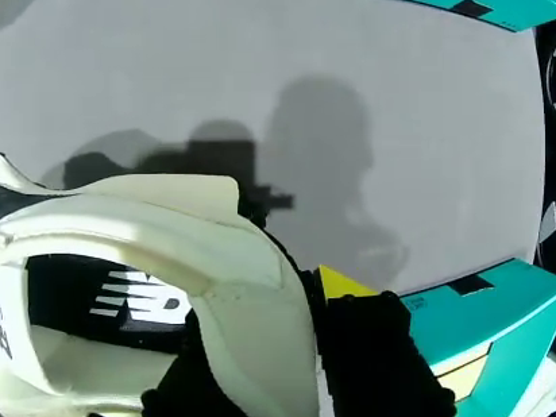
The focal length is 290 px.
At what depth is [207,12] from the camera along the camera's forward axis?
0.258m

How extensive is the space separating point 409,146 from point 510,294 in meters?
0.254

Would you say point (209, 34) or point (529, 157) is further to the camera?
point (529, 157)

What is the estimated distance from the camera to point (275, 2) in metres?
0.261

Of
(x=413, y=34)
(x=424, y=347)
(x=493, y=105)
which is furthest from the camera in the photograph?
(x=493, y=105)

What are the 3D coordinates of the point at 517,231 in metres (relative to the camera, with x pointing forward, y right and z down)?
(0.359, 0.399, 0.057)

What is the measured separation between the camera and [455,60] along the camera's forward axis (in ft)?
0.952

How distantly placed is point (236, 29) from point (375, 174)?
0.751 ft

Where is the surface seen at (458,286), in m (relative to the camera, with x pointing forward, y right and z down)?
(0.339, 0.250, 0.121)

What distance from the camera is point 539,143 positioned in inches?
12.99

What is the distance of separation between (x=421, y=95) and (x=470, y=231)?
0.683 feet

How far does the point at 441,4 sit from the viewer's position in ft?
0.851

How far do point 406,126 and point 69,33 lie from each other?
1.475ft

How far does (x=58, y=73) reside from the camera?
25.5 centimetres

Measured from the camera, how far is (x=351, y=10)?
0.268 m

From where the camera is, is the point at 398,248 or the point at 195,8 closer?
the point at 195,8

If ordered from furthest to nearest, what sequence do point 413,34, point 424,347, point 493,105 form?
point 493,105, point 413,34, point 424,347

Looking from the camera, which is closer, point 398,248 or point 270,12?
point 270,12

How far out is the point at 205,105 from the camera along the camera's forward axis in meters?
0.283

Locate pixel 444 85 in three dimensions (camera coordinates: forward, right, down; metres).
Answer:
(0.297, 0.214, -0.151)

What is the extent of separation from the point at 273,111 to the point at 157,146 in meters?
0.133

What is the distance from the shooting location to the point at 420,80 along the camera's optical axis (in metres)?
0.293

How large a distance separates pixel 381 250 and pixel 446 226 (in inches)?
3.98
